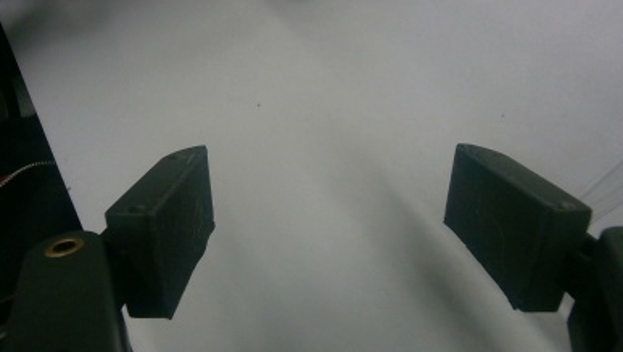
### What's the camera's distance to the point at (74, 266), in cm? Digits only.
6.3

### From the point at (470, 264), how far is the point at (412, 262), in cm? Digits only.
2.1

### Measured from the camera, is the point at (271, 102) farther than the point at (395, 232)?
yes

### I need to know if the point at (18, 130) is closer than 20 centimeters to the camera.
no

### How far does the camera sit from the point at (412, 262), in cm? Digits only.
13.6

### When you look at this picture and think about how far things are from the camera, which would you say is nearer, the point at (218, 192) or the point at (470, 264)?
point at (470, 264)

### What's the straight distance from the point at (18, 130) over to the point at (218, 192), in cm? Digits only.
22.5

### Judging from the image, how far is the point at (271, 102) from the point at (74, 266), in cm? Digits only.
13.0

